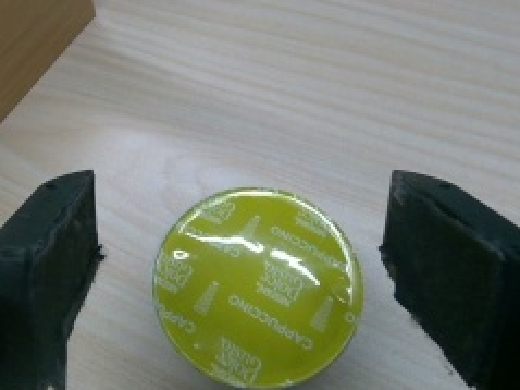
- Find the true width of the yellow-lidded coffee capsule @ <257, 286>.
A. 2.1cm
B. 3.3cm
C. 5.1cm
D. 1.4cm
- C.
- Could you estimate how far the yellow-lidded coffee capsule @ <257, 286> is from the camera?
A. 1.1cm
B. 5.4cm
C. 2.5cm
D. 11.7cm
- D.
